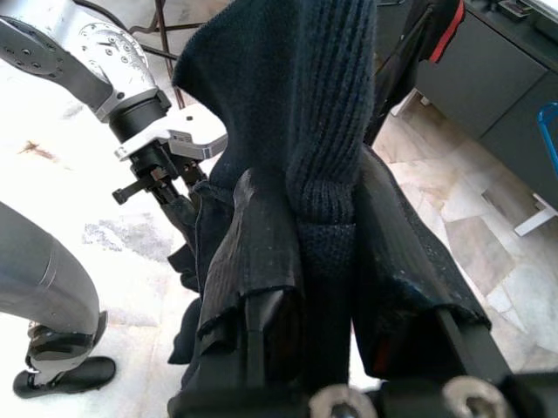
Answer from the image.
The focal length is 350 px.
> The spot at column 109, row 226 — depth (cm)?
Approximately 100.2 centimeters.
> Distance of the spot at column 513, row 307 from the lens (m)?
Somewhere near 1.146 meters.
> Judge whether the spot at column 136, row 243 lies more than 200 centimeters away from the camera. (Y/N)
N
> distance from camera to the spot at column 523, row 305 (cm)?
116.2 centimeters.
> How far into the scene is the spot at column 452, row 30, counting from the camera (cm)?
It's 77.0 centimeters away.
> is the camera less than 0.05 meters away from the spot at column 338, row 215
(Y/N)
N
